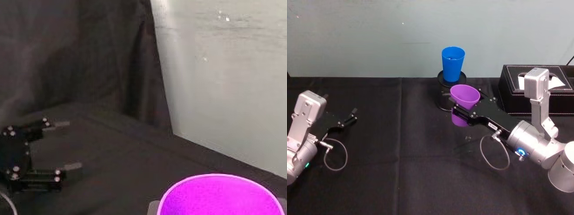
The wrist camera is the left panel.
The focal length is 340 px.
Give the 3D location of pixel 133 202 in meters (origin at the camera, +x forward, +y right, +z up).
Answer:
(0.491, -0.013, -0.133)

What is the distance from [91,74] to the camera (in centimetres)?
92.5

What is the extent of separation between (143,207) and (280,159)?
0.52 meters

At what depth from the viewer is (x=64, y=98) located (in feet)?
2.99

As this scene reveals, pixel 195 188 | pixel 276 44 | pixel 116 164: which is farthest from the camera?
pixel 276 44

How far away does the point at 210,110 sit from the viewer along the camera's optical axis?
1002 millimetres

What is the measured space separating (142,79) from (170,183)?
535 mm

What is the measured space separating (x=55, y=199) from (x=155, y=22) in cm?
70.2

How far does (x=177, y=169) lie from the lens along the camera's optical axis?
0.56 metres

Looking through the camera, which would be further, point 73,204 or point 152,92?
point 152,92

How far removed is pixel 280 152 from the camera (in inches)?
33.34

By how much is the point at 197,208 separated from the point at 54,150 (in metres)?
0.56

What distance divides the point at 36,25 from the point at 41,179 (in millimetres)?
532

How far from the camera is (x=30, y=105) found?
0.89 metres

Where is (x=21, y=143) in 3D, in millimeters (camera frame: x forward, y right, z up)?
(425, -141, -42)

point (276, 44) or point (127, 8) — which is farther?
point (127, 8)

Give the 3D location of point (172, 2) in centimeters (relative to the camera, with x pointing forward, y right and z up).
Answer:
(98.7, 8.6, 30.4)

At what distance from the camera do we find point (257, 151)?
0.91 metres

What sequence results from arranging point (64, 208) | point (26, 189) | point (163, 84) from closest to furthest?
point (26, 189) < point (64, 208) < point (163, 84)

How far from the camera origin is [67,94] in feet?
3.00

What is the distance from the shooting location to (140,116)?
104.9cm

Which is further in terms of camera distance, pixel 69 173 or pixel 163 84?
pixel 163 84

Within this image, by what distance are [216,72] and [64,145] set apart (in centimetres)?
46.0
